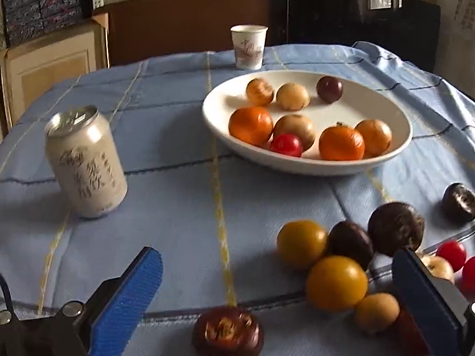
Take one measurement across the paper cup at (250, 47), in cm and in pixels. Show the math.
Actual size: about 5.9 cm
Opposite edges: (233, 47), (264, 47)
Size in pixels = 264 - 233 = 31 px
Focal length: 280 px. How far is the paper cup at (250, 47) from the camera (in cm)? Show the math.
Distance = focal length * actual size / size in pixels = 280 * 5.9 / 31 = 53.3 cm
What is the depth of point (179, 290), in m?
0.178
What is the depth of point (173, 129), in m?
0.345
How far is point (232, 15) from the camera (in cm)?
118.1
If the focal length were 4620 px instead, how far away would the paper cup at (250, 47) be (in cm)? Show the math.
Distance = focal length * actual size / size in pixels = 4620 * 5.9 / 31 = 879.3 cm
